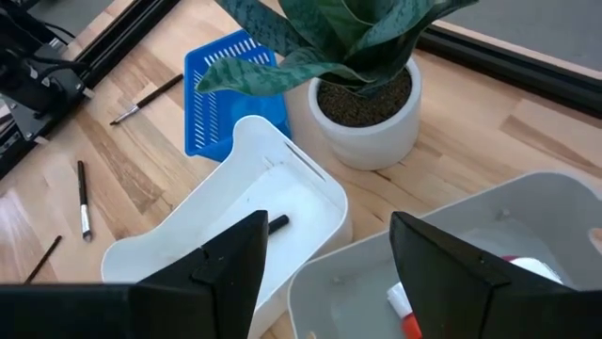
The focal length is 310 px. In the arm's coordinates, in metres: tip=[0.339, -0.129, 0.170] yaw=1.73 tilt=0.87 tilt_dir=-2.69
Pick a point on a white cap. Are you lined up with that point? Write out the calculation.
White cap: pixel (396, 293)
Spot straight below the gripper: (380, 281)
Gap right in the picture ≈ 0.012 m
Gap up in the picture ≈ -0.012 m
Picture right, in the arm's axes = (cos(yaw), sin(yaw)) = (cos(1.73), sin(1.73)) = (-0.159, 0.987)
Picture up, in the arm's axes = (-sin(yaw), cos(yaw)) = (-0.987, -0.159)
Move = gap right * picture right + gap up * picture up = 0.012 * (-0.159, 0.987) + (-0.012) * (-0.987, -0.159) = (0.010, 0.014) m
Target = tip + move = (0.339, -0.129) + (0.010, 0.014) = (0.349, -0.115) m
Distance to move = sqrt(0.010^2 + 0.014^2) = 0.017 m
Lined up (within 0.02 m)? 0.017 < 0.02, so yes
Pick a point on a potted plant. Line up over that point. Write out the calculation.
Potted plant: pixel (343, 40)
Spot straight below the gripper: (380, 281)
Gap right in the picture ≈ 0.004 m
Gap up in the picture ≈ 0.132 m
Picture right, in the arm's axes = (cos(yaw), sin(yaw)) = (cos(1.73), sin(1.73)) = (-0.159, 0.987)
Picture up, in the arm's axes = (-sin(yaw), cos(yaw)) = (-0.987, -0.159)
Move = gap right * picture right + gap up * picture up = 0.004 * (-0.159, 0.987) + 0.132 * (-0.987, -0.159) = (-0.131, -0.017) m
Target = tip + move = (0.339, -0.129) + (-0.131, -0.017) = (0.208, -0.146) m
Distance to move = sqrt((-0.131)^2 + (-0.017)^2) = 0.132 m
Lined up before moving (within 0.02 m)? 0.132 >= 0.02, so no
